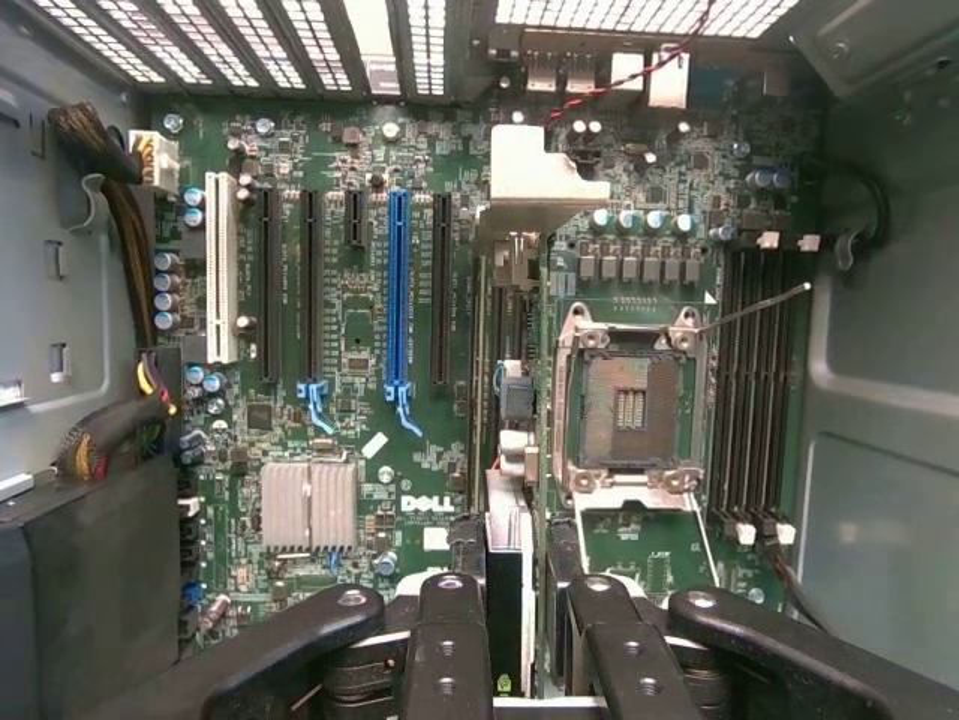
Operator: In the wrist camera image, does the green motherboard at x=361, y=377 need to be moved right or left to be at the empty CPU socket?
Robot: Right.
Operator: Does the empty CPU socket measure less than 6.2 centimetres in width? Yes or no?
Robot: Yes.
